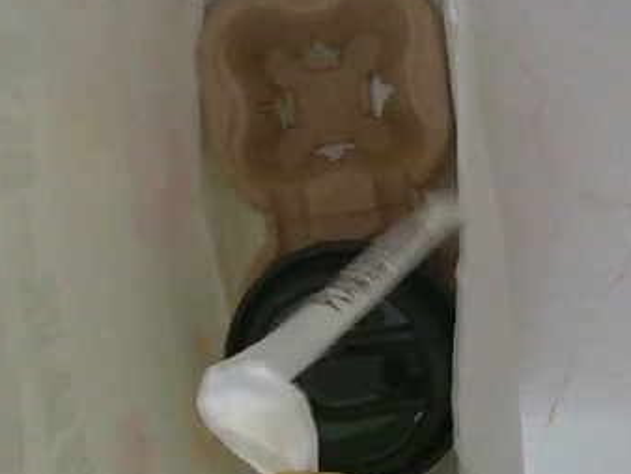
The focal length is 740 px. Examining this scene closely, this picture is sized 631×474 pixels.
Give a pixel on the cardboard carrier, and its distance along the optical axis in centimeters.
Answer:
[320, 101], 36.4 centimeters

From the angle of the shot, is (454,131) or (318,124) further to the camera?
(318,124)

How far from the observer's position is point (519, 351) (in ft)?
1.192

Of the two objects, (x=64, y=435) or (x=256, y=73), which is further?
(x=256, y=73)

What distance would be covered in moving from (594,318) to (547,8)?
14.9 cm

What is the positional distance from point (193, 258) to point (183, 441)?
79 mm

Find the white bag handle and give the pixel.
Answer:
[348, 290]

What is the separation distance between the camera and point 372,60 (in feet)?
1.139

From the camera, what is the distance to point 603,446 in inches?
14.15

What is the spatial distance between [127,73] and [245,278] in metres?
0.114

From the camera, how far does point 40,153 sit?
0.212 meters

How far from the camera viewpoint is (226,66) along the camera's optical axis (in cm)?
32.5

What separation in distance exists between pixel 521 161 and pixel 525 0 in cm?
7.6

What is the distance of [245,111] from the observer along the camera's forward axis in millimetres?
328

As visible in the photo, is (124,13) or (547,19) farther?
(547,19)

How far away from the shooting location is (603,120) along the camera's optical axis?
0.347 meters

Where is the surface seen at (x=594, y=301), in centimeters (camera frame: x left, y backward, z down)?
(-13.5, -35.5, 3.1)

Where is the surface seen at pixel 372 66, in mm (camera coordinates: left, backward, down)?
(-27, -348, -81)

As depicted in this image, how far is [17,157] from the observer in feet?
0.662
